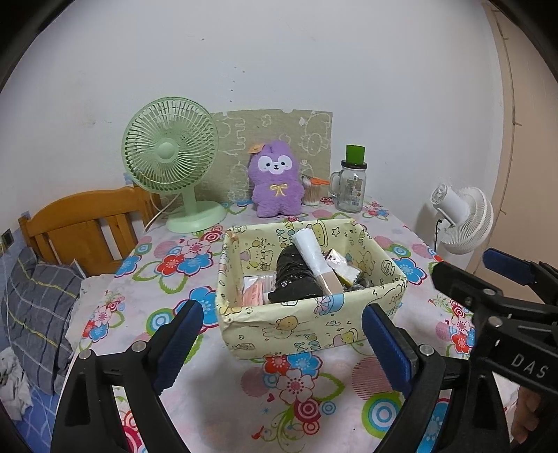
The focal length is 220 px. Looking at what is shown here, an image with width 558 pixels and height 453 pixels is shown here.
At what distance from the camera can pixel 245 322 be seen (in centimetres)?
17.2

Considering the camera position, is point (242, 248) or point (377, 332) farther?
point (242, 248)

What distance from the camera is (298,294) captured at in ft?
0.67

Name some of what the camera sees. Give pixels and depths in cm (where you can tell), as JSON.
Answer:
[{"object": "flowery table", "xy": [195, 393], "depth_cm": 18.2}, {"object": "glass jar", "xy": [350, 188]}, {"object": "white roll", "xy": [311, 256], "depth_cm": 24.4}, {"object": "box", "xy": [299, 330], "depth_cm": 19.6}, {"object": "pink pack", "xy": [256, 287], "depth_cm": 28.3}]

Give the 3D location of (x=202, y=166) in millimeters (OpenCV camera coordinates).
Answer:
(-166, -164, 413)

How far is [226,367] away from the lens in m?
0.22

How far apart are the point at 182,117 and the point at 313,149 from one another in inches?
15.99

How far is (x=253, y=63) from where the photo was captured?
0.45m

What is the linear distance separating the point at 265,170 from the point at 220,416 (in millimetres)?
525

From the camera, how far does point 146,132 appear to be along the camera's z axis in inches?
12.73

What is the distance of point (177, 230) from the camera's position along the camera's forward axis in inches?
19.52

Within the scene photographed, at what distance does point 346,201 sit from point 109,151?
0.77m

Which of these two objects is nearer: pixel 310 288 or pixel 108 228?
pixel 310 288

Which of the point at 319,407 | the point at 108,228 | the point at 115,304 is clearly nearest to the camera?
the point at 319,407

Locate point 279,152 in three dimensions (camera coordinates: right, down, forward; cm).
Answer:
(-0.4, -25.3, 55.8)

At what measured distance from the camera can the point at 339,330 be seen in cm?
20.9

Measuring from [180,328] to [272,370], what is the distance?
0.17 m

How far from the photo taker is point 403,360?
2.53 inches
